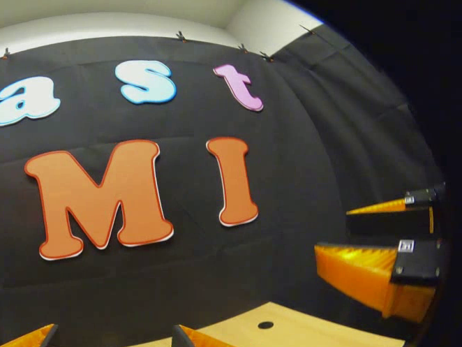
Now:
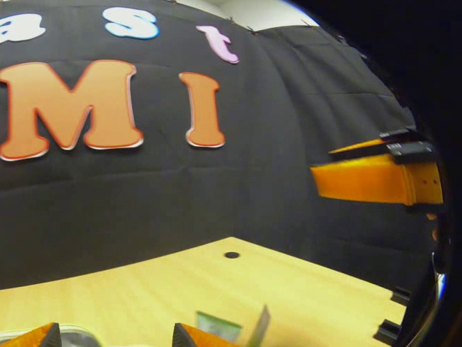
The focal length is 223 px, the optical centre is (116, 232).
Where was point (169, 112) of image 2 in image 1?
[198, 193]
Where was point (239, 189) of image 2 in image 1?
[268, 256]
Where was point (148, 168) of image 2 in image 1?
[181, 257]
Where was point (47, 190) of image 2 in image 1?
[89, 284]
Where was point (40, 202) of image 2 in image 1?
[83, 294]
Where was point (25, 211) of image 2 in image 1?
[70, 302]
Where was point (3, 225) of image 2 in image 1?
[49, 313]
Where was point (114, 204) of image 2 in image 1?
[152, 292]
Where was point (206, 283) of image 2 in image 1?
out of view
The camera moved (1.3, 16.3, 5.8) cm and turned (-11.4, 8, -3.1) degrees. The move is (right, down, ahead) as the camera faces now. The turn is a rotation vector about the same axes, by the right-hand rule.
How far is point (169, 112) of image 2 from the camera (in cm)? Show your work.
Match in image 1: (198, 193)
Lens distortion: too large to triangulate
Estimated depth ≈ 56.0 cm
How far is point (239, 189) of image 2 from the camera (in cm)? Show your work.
Match in image 1: (268, 256)
Lens distortion: too large to triangulate
Estimated depth ≈ 72.0 cm
